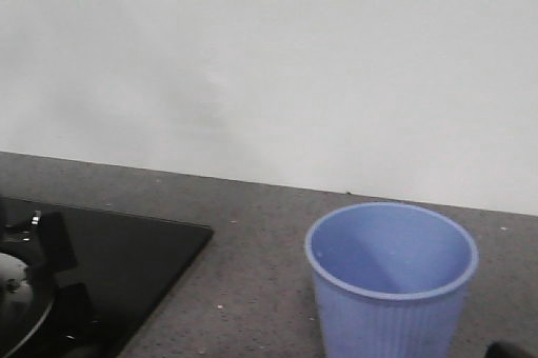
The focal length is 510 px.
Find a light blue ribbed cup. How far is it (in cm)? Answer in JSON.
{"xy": [394, 265], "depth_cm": 29.7}
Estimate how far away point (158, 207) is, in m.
0.504
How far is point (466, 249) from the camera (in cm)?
24.9
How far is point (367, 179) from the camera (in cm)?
50.8
